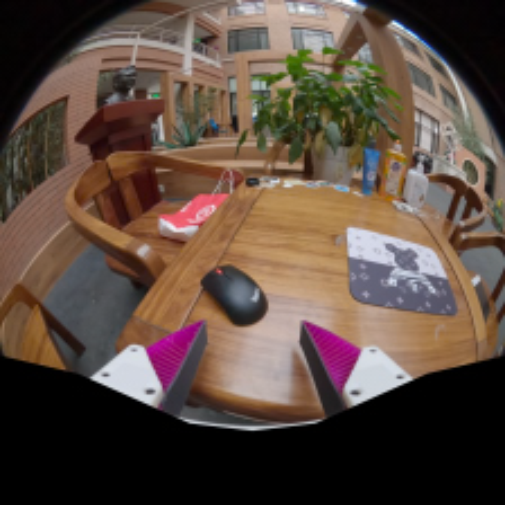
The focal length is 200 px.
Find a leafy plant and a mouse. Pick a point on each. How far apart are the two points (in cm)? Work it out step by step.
Leafy plant: at (312, 111), depth: about 81.1 cm
Mouse: at (242, 300), depth: about 22.9 cm
Gap in the image plane: about 86.5 cm
Depth gap = 81.1 - 22.9 = 58.2 cm
Straight-line distance = sqrt(gap in the image plane^2 + depth gap^2) = sqrt(86.5^2 + 58.2^2) = 104.3 cm
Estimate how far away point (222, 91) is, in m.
5.44
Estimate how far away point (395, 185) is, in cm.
50.2
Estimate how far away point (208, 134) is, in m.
5.57
